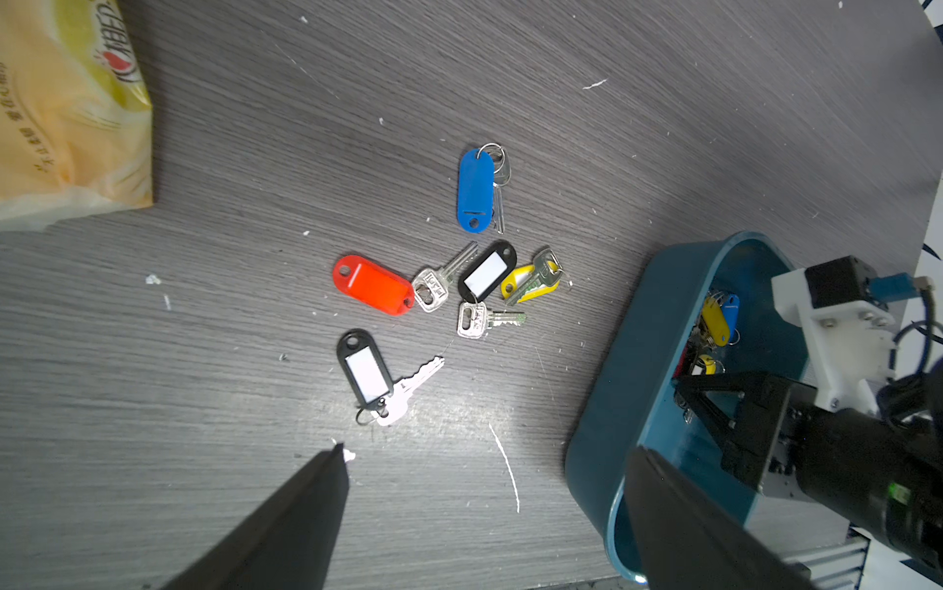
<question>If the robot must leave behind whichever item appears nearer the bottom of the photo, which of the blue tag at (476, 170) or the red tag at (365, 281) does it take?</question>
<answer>the blue tag</answer>
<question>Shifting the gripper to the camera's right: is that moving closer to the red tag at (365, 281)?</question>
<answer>no</answer>
